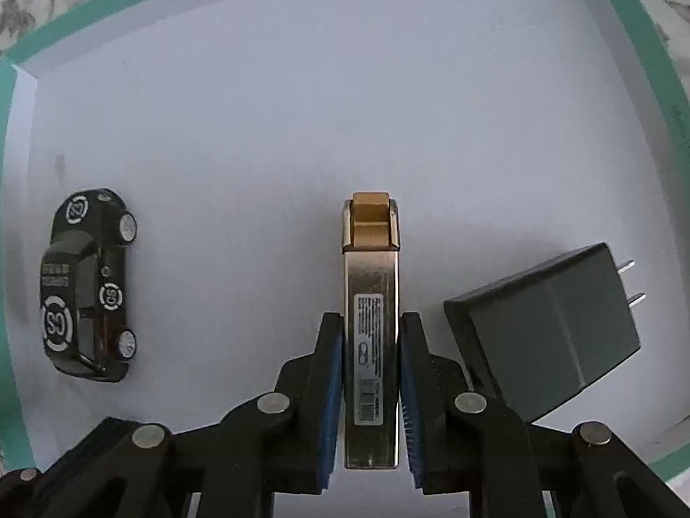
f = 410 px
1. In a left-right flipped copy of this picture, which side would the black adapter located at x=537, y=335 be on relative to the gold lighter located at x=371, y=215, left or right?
left
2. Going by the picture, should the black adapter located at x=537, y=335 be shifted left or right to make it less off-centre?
left
